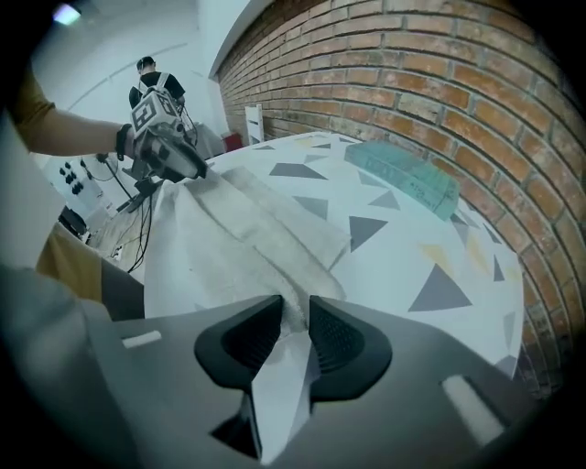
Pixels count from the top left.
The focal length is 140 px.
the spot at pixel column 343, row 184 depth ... 23.3 centimetres.
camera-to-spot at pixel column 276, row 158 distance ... 31.8 centimetres.
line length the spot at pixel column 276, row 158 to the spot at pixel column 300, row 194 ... 16.7 centimetres.
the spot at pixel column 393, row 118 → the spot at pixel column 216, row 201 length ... 47.3 centimetres.
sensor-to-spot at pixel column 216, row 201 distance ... 19.2 centimetres.
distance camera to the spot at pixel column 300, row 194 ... 21.5 centimetres.
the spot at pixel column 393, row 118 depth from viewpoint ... 26.7 centimetres.
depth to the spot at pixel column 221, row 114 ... 171.4 centimetres.
